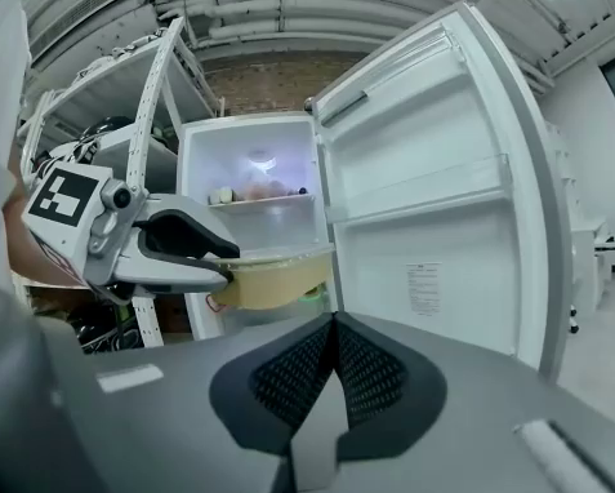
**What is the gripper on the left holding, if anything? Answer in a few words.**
A yellowish container

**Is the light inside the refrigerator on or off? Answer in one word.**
On

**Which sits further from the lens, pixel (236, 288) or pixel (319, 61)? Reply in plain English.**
Pixel (319, 61).

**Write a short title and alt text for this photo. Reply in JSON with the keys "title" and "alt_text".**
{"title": "Gripper at an Open Fridge", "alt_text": "A gripper on the left holds a yellowish container in front of an open white refrigerator, with metal shelving to the left and another gripper's dark fingers in the foreground."}

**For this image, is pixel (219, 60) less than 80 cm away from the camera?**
no

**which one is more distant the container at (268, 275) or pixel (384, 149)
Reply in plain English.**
Pixel (384, 149) is deeper.

